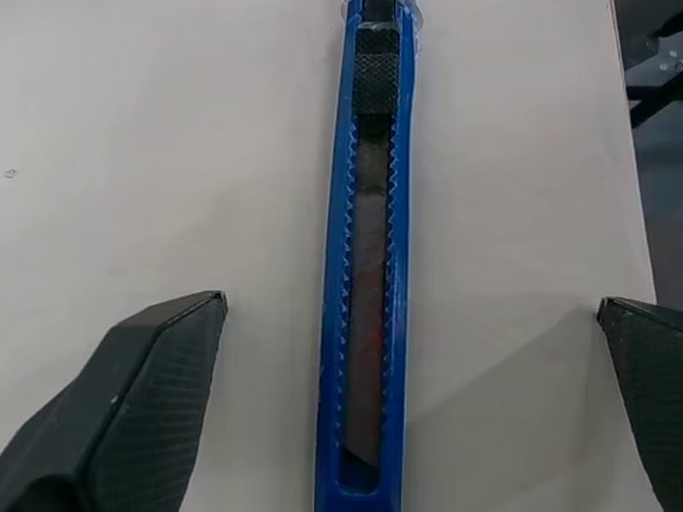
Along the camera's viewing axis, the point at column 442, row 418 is 0.096 m out.
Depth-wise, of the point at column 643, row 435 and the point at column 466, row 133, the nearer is the point at column 643, row 435.
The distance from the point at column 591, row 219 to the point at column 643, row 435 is 0.044 m.
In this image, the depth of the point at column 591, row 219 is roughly 0.107 m.
